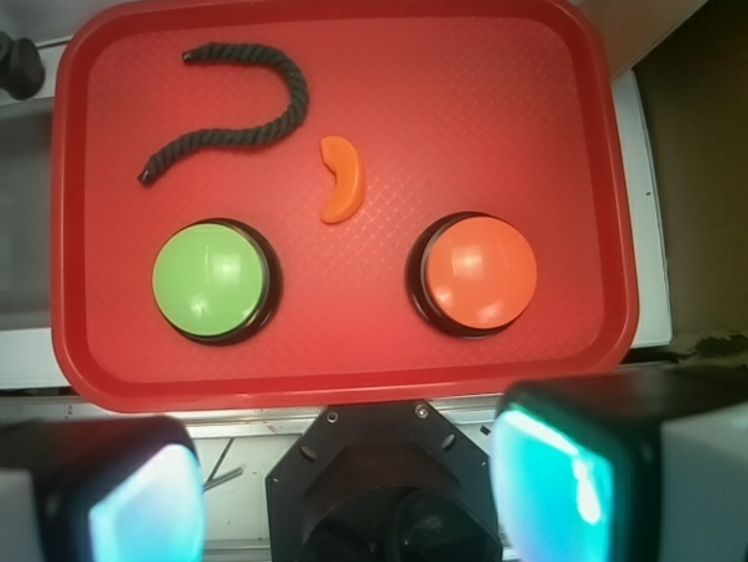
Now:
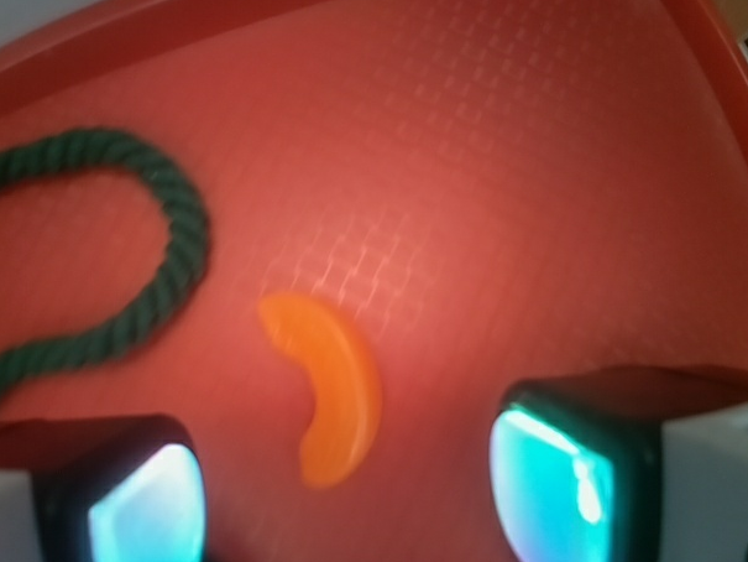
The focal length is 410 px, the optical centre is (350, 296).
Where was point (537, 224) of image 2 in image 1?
[458, 143]
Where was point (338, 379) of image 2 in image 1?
[348, 176]
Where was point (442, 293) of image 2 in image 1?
[404, 161]
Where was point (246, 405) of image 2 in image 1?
[304, 184]
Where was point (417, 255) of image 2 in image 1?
[398, 141]
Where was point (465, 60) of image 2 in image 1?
[448, 60]
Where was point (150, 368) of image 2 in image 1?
[265, 157]
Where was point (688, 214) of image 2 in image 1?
[540, 160]
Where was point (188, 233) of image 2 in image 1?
[300, 102]
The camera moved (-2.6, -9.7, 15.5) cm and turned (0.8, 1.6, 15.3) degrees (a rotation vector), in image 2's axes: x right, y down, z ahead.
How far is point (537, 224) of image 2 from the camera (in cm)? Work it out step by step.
Match in image 1: (458, 143)
Lens distortion: small
With the camera's turn undone = (458, 143) rotated by (-0.8, -1.6, -15.3) degrees = (403, 129)
Disparity in x = 403 - 537 = -134 px
Pixels from centre = 403 - 350 = 53 px
Depth = (focal length * move right - pixels from centre * move ahead) / disparity = (410 * (-2.6) - 53 * 15.5) / (-134) = (-1066 - 821.5) / (-134) = -1887.5 / (-134) = 14.1 cm
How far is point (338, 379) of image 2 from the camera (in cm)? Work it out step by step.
Match in image 1: (348, 176)
Lens distortion: small
With the camera's turn undone = (348, 176) rotated by (-0.8, -1.6, -15.3) degrees = (306, 188)
Disparity in y = 188 - 379 = -191 px
Pixels from centre = 188 - 296 = -108 px
Depth = (focal length * move down - pixels from centre * move ahead) / disparity = (410 * (-9.7) - (-108) * 15.5) / (-191) = (-3977 - (-1674)) / (-191) = -2303 / (-191) = 12.1 cm
